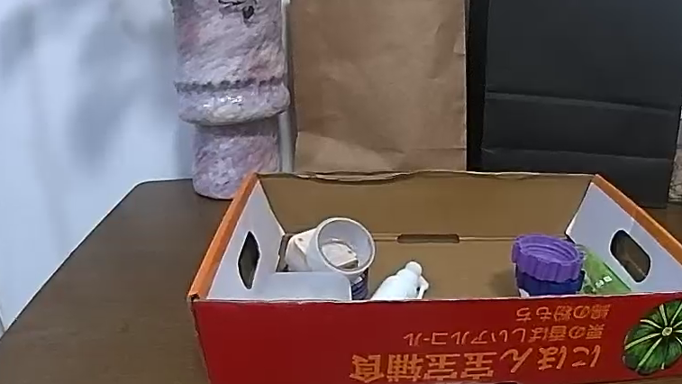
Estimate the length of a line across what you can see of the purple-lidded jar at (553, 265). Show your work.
Real size ~ 5.1 cm
Edges: (513, 265), (583, 265)
Size in the image = 583 - 513 = 70 px
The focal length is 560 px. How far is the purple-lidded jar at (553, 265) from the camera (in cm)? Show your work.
Depth = focal length * real size / size in the image = 560 * 5.1 / 70 = 40.8 cm
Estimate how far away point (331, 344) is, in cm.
30.6
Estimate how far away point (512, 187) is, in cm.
50.2
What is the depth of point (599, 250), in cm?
46.6
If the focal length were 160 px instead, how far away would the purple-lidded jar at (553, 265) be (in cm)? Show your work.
Depth = focal length * real size / size in the image = 160 * 5.1 / 70 = 11.7 cm
